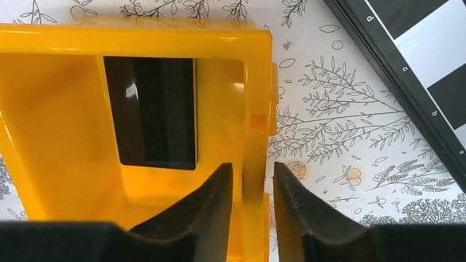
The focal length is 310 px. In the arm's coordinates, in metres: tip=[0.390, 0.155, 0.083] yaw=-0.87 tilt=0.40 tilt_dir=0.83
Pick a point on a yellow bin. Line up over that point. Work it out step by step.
Yellow bin: at (59, 150)
Going straight down, the gripper lands at: (252, 169)
Gap right in the picture ≈ -0.104 m
Gap up in the picture ≈ 0.000 m
Picture right, in the arm's axes = (cos(yaw), sin(yaw)) = (cos(-0.87), sin(-0.87)) = (0.645, -0.764)
Picture up, in the arm's axes = (-sin(yaw), cos(yaw)) = (0.764, 0.645)
Move = gap right × picture right + gap up × picture up = -0.104 × (0.645, -0.764) + 0.000 × (0.764, 0.645) = (-0.067, 0.079) m
Goal = tip + move = (0.390, 0.155) + (-0.067, 0.079) = (0.323, 0.234) m
Distance to move = √((-0.067)² + 0.079²) = 0.104 m
Already lined up (within 0.02 m)? 0.104 ≥ 0.02, so no
